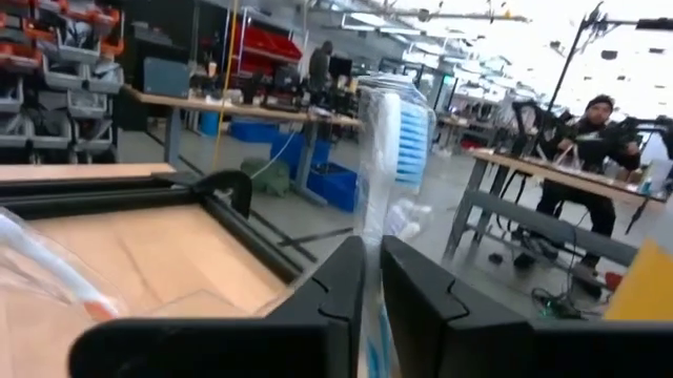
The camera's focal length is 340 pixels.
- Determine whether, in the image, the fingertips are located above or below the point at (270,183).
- below
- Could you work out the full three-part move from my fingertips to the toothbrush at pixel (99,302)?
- 20.6 centimetres to the left / 12.6 centimetres down / 12.8 centimetres forward
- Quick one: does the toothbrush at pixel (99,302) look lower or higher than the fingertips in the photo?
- lower
